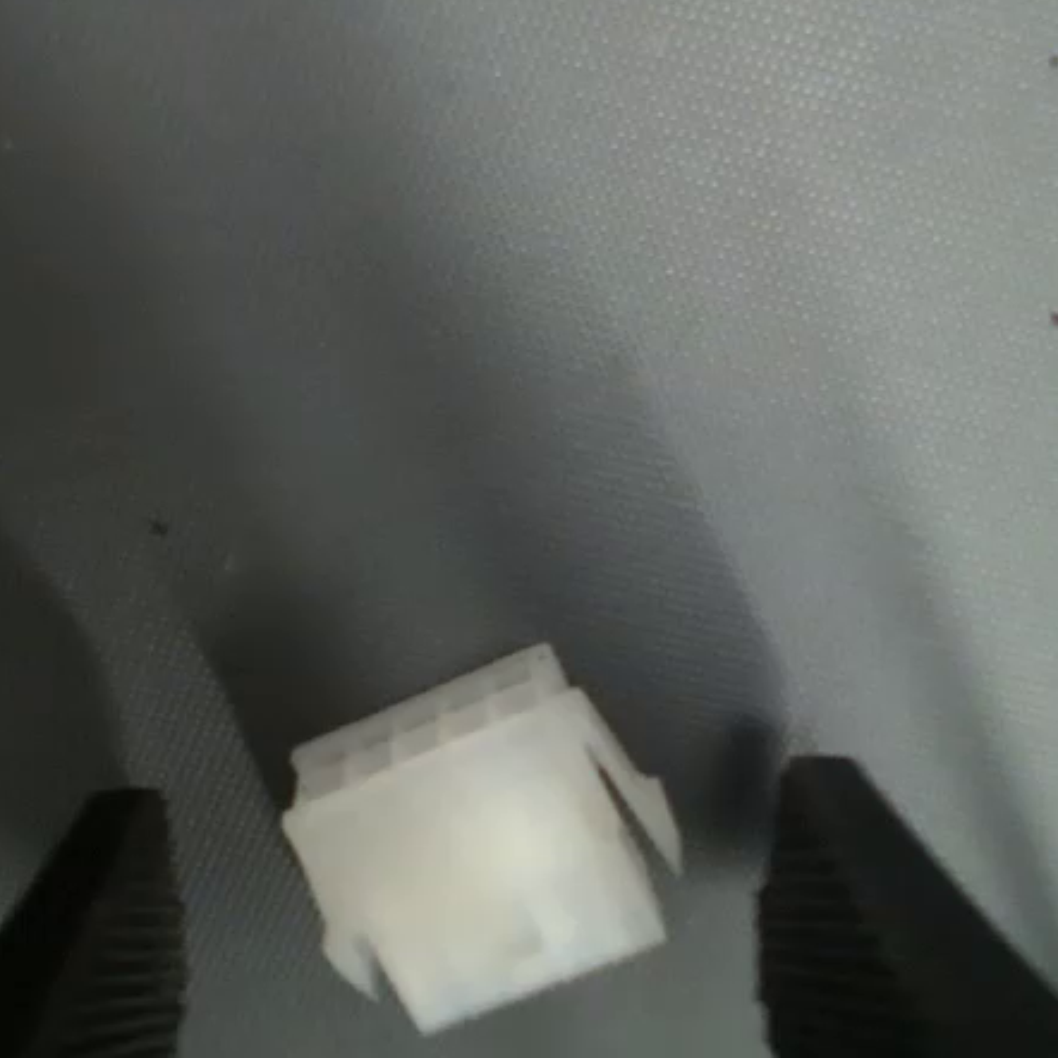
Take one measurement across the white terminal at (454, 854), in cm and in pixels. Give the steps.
Real span ≈ 2.8 cm
Edge pixels: (320, 910), (645, 775)
Span in pixels = √((645 − 320)² + (910 − 775)²) = 352 px
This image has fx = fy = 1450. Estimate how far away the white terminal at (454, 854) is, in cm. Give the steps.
Depth = focal length × real span / span in pixels = 1450 × 2.8 / 352 = 11.5 cm
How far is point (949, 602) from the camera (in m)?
0.117
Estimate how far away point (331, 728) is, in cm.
12.1
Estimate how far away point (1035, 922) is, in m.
0.126
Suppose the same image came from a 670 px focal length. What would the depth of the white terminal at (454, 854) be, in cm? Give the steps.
Depth = focal length × real span / span in pixels = 670 × 2.8 / 352 = 5.3 cm
